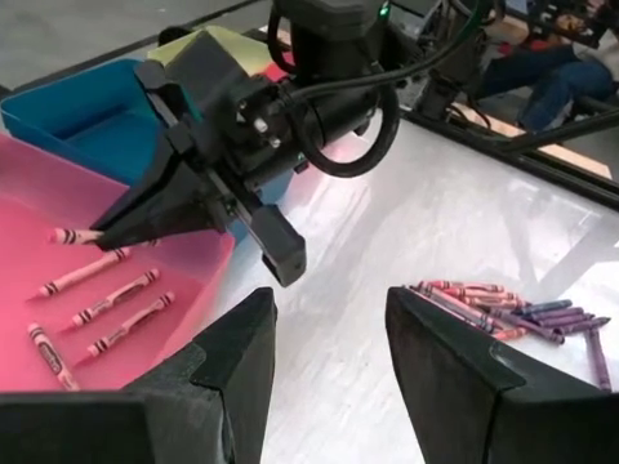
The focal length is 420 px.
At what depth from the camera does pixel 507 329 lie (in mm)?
426

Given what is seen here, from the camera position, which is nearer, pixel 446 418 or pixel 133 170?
pixel 446 418

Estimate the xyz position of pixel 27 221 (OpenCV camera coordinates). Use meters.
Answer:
(-0.254, -0.010, 0.363)

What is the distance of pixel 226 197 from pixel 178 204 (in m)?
0.030

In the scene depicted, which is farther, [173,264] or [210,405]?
[173,264]

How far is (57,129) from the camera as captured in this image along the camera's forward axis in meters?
0.444

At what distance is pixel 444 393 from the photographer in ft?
0.244

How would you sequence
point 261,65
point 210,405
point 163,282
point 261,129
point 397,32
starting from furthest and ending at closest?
point 261,65
point 163,282
point 397,32
point 261,129
point 210,405

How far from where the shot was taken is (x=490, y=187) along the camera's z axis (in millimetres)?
650

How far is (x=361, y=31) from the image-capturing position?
24.3cm

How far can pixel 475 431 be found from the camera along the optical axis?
6.5cm

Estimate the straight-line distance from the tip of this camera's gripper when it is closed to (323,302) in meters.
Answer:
0.290

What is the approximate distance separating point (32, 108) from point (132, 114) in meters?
0.141

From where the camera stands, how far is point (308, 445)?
0.293 meters

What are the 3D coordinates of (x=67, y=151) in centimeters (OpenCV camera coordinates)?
(-21.7, -7.2, 36.4)

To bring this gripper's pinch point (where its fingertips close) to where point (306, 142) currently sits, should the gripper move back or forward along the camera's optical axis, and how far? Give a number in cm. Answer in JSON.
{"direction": "forward", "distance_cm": 14.9}

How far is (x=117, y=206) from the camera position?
262 mm

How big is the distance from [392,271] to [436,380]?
384 mm

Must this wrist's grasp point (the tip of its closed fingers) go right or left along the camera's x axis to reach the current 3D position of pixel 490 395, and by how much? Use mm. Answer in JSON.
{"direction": "right", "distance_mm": 20}

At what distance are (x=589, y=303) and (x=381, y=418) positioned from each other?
33.5cm

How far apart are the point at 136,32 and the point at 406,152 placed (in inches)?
103.01

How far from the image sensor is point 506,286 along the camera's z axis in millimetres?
485

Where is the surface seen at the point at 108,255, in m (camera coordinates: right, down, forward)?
(-0.174, 0.021, 0.354)

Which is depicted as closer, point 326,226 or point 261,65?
point 326,226

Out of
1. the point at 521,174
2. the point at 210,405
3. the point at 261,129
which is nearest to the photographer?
the point at 210,405

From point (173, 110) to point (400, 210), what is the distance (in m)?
0.337

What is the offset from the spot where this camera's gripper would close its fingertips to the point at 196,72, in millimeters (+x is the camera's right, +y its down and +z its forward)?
(-74, -117, 141)
